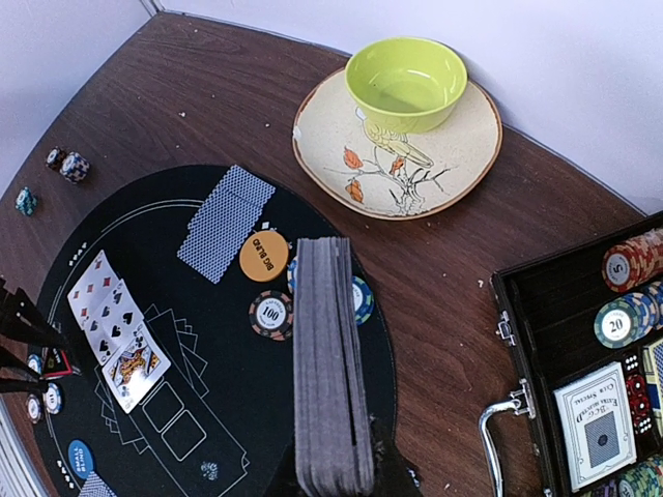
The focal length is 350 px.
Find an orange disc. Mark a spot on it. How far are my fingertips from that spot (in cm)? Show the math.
Where the fingertips would meet: at (342, 433), depth ~ 9.2 cm
Orange disc: at (265, 251), depth ~ 31.9 cm
Ahead = object depth - fingertip depth = 31.9 - 9.2 = 22.7 cm
Right of the fingertips ~ -6.7 cm
Down from the fingertips ~ -5.0 cm
Total distance = sqrt(ahead**2 + right**2 + down**2) = sqrt(22.7**2 + (-6.7)**2 + (-5.0)**2) = 24.2 cm
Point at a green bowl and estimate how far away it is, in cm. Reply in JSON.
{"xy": [406, 82], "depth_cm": 33.0}
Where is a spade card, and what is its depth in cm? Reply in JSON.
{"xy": [139, 364], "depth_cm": 30.5}
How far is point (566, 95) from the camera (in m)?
0.251
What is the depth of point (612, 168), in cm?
26.9
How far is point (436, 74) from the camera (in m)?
0.315
